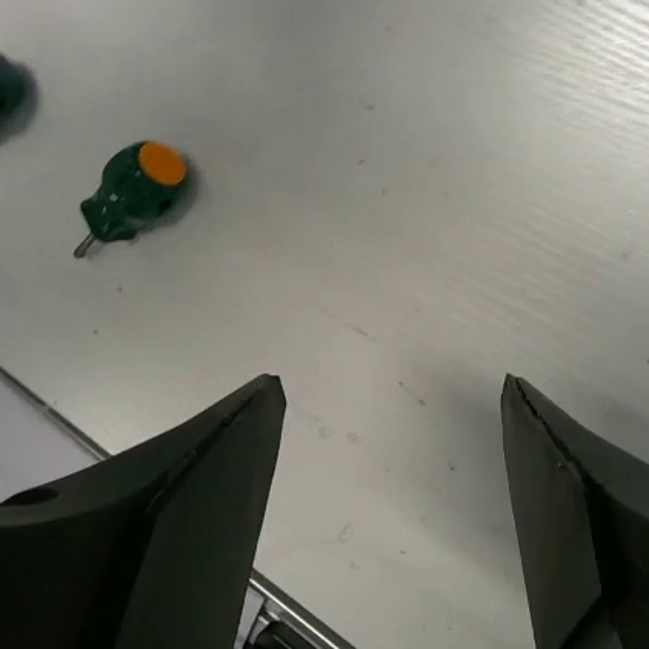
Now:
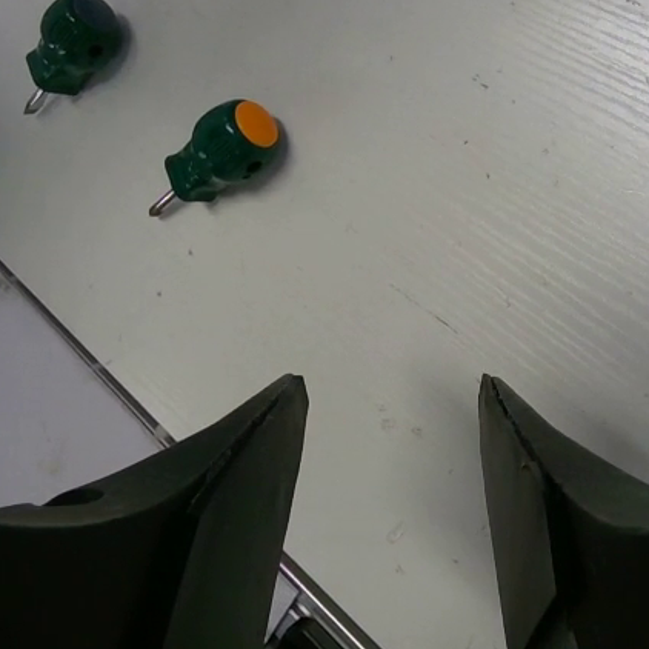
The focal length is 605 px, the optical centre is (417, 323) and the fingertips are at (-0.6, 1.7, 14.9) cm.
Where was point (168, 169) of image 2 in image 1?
[85, 213]
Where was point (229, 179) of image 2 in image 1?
[144, 218]
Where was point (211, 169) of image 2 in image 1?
[124, 211]
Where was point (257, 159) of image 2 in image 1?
[167, 197]
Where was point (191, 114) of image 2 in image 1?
[102, 156]
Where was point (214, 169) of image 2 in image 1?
[127, 210]
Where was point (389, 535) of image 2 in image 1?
[340, 535]
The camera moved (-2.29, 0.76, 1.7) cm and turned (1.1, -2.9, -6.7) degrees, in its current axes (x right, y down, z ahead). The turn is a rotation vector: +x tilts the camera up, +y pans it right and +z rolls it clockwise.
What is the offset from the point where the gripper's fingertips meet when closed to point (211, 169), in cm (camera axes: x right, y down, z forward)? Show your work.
Match in image 1: (124, 211)
Lens distortion: small
Corrected for the turn = (124, 211) rotated by (-1.1, 2.9, 6.7) degrees = (176, 195)
Shift in x = 176 - 211 = -35 px
Pixels from centre = 176 - 417 = -241 px
Depth = (focal length · move right - pixels from centre · move ahead) / shift = (605 · (-2.29) - (-241) · 1.7) / (-35) = (-1385.45 - (-409.7)) / (-35) = -975.75 / (-35) = 27.9 cm
Right of the camera = (x - centre x) · depth / focal length = (211 - 417) · 27.9 / 605 = -9.5 cm
Down from the camera = (y - centre y) · depth / focal length = (169 - 323) · 27.9 / 605 = -7.1 cm
From the fingertips = (right, down, depth) - fingertips = (-9.5, -7.1, 27.9) - (-0.6, 1.7, 14.9) = (-8.9, -8.8, 13.0) cm
If I closed now, would that point be between the fingertips? no
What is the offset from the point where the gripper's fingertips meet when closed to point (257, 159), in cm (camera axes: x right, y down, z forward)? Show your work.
Match in image 1: (167, 197)
Lens distortion: small
Corrected for the turn = (167, 197) rotated by (-1.1, 2.9, 6.7) degrees = (218, 185)
Shift in x = 218 - 257 = -39 px
Pixels from centre = 218 - 417 = -199 px
Depth = (focal length · move right - pixels from centre · move ahead) / shift = (605 · (-2.29) - (-199) · 1.7) / (-39) = (-1385.45 - (-338.3)) / (-39) = -1047.15 / (-39) = 26.9 cm
Right of the camera = (x - centre x) · depth / focal length = (257 - 417) · 26.9 / 605 = -7.1 cm
Down from the camera = (y - centre y) · depth / focal length = (159 - 323) · 26.9 / 605 = -7.3 cm
From the fingertips = (right, down, depth) - fingertips = (-7.1, -7.3, 26.9) - (-0.6, 1.7, 14.9) = (-6.5, -9.0, 12.0) cm
If I closed now, would that point be between the fingertips? no
